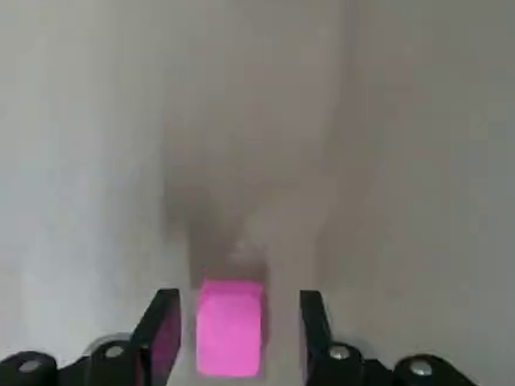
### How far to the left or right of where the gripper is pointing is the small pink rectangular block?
0.005 meters to the left

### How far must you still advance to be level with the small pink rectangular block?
0.009 meters

